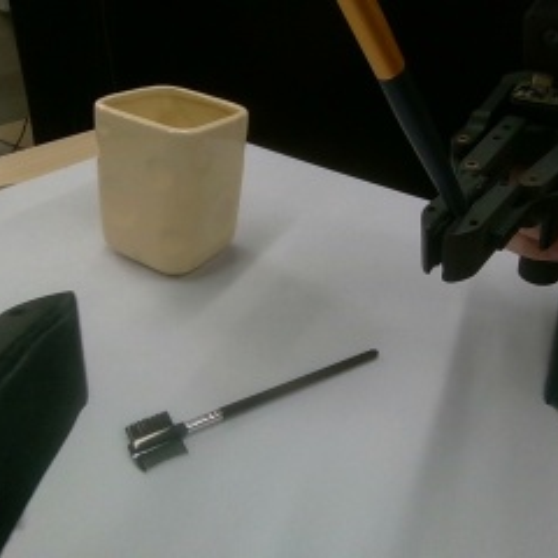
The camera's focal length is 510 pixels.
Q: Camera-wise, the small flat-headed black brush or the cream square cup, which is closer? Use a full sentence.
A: In the comparison between the small flat-headed black brush and the cream square cup, the closer to the camera is the small flat-headed black brush.
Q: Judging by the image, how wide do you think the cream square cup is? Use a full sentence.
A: Edge to edge, the cream square cup spans 9.6 centimeters.
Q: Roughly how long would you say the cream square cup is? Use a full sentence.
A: The longest measurement of the cream square cup is around 13.9 centimeters.
